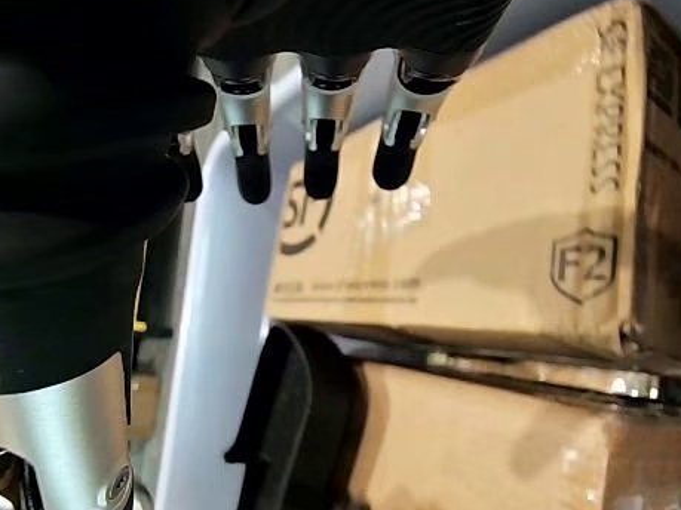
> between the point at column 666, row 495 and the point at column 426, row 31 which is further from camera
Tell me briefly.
It's the point at column 666, row 495.
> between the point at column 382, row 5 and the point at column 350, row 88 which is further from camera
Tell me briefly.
It's the point at column 350, row 88.
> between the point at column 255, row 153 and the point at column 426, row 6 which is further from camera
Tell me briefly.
It's the point at column 255, row 153.
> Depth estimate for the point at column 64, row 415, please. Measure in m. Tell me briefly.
It's roughly 0.067 m from the lens.
